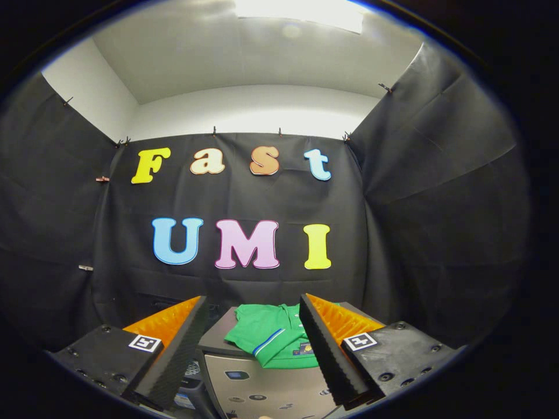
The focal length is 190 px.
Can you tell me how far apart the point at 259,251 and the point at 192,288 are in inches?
17.72

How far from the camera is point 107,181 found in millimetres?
969

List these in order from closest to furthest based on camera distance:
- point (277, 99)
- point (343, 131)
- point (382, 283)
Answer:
point (382, 283), point (343, 131), point (277, 99)

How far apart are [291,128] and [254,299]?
154.6 centimetres

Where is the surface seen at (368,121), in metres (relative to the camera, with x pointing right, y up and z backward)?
(0.620, 0.674, -1.054)

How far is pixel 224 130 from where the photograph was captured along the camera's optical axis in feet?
4.76

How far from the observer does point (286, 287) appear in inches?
38.01

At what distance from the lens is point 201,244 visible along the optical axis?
0.97m

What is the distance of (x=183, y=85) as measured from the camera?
1.72 metres

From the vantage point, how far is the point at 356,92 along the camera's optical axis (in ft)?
6.63

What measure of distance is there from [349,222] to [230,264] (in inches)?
30.11

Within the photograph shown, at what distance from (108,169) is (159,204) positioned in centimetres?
68.0

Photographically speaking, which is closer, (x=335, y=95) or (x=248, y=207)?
(x=248, y=207)

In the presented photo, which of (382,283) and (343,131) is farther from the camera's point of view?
(343,131)

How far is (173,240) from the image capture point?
0.95m

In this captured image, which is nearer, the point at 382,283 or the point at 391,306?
the point at 391,306

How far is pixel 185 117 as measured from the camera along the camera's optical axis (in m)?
1.61

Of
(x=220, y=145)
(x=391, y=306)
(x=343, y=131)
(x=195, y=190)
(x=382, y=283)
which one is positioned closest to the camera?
(x=391, y=306)

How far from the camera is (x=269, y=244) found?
1.05m

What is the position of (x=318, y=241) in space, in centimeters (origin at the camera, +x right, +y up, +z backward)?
(23.0, -21.4, -108.9)

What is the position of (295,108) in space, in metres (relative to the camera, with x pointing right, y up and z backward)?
(0.202, 1.214, -1.737)

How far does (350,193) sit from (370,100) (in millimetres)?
2018

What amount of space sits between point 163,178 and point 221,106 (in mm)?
1216
